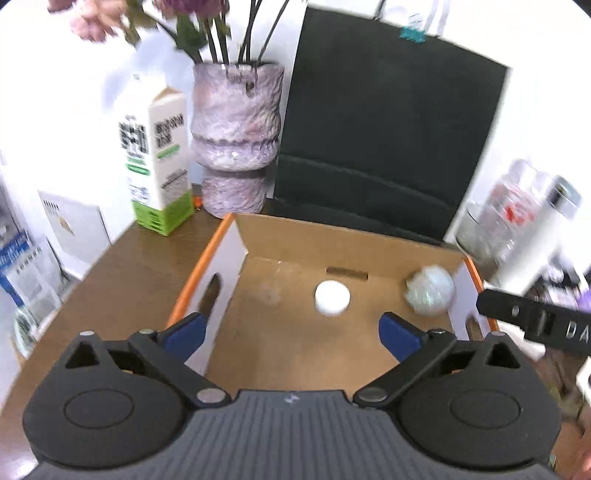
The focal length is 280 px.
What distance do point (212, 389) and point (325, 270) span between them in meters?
0.319

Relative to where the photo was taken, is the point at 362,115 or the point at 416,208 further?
the point at 416,208

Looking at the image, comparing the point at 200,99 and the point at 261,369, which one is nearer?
the point at 261,369

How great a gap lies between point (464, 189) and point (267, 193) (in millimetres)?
309

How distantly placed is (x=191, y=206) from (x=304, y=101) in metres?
0.243

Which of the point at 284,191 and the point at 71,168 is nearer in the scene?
the point at 284,191

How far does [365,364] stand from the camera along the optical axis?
0.911ft

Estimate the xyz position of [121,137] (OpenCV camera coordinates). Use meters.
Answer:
(-0.232, -0.148, 0.299)

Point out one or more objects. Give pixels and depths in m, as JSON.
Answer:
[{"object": "box", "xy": [332, 240], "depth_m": 0.347}, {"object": "vase", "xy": [236, 137], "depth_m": 0.332}, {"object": "wad", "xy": [430, 292], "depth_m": 0.314}, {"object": "cap", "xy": [331, 297], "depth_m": 0.322}, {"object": "desk", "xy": [125, 281], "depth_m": 0.317}, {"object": "carton", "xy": [159, 159], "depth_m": 0.314}]

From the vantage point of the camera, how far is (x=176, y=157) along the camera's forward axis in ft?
1.126

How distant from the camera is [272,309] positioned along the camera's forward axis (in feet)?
1.052

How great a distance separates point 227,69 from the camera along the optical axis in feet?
0.896

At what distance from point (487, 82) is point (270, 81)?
26.8 cm

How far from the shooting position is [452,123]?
0.265m

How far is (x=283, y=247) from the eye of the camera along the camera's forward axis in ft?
1.192

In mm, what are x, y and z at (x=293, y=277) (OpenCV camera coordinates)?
(0, 39, 360)

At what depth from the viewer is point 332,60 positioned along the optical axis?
0.861ft

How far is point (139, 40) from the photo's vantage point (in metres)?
0.224
